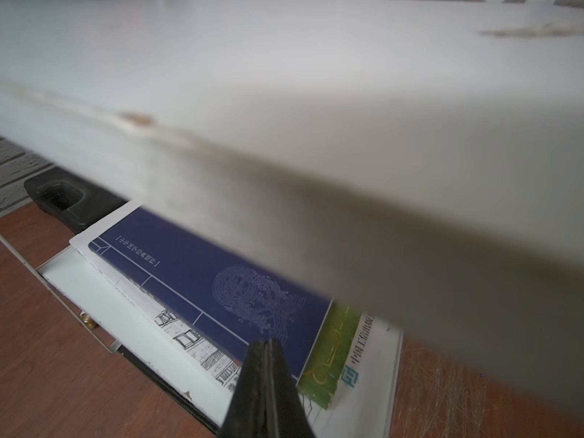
> Camera distance of the spot at (38, 337)?
325 millimeters
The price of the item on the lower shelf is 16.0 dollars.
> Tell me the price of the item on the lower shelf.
16.0 dollars
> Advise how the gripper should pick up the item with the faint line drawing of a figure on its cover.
Grip it firmly by its edges.
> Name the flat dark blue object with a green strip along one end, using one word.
Book
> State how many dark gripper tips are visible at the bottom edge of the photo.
There are two dark gripper tips.
> From the camera's point of view, is the spot at (4, 334) or the blue book at pixel (216, 280) farther away?
the spot at (4, 334)
> From this vantage point, how far off is the spot at (363, 371)?
152 millimeters
